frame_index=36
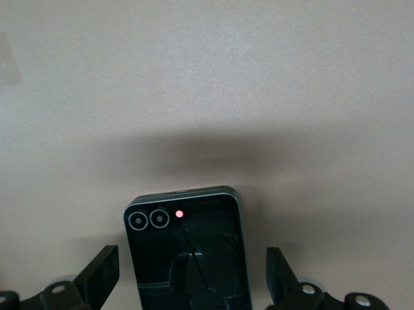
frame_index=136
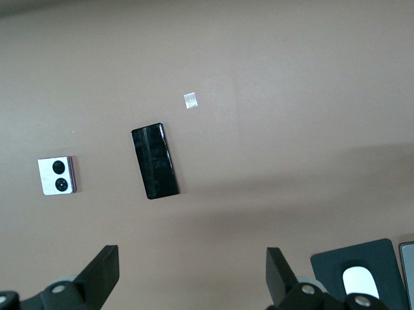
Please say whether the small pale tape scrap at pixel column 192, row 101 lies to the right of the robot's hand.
no
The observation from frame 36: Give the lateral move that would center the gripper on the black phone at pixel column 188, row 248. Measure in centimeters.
left: 0.2
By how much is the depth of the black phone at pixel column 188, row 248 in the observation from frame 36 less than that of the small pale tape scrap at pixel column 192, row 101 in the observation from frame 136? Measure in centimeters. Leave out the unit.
37.1
